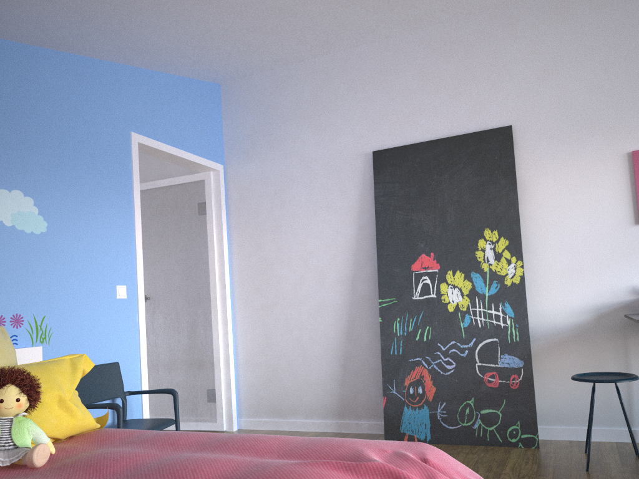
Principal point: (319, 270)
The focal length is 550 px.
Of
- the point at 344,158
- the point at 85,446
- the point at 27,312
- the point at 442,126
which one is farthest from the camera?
the point at 344,158

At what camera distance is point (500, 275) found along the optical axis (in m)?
3.49

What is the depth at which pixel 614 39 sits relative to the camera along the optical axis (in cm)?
339

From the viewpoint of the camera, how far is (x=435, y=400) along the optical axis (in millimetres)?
3552

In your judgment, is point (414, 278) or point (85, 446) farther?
point (414, 278)

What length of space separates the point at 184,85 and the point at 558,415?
11.4 feet

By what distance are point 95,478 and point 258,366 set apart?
2772 mm

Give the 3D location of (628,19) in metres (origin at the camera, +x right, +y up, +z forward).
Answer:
(1.88, 1.53, 3.36)

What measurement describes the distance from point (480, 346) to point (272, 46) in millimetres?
2409

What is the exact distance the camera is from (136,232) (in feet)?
11.6

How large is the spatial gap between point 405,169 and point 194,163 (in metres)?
1.59

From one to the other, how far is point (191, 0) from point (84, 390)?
208cm

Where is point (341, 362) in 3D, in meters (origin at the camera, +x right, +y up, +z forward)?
(0.16, -0.68, 4.05)

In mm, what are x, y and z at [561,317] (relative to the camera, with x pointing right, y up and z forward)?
(1512, -299, 3446)

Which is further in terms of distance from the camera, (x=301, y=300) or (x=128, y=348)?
(x=301, y=300)

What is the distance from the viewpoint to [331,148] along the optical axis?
4.15m

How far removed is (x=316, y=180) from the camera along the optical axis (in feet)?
13.8

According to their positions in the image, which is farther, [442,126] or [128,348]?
[442,126]

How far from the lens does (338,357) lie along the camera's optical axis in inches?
160

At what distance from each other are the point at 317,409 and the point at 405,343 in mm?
917

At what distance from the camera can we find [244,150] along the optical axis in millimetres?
4474

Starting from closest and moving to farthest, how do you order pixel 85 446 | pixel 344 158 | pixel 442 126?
pixel 85 446, pixel 442 126, pixel 344 158

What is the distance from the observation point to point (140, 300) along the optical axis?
3512 mm
